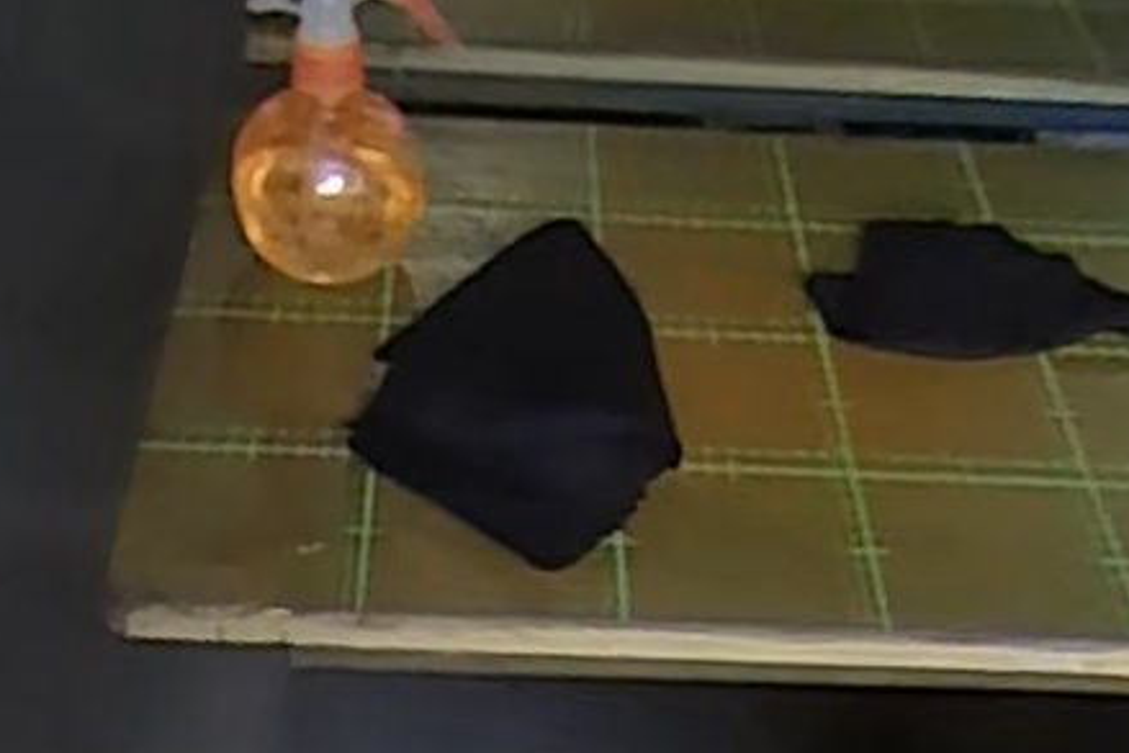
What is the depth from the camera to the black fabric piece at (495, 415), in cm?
78.2
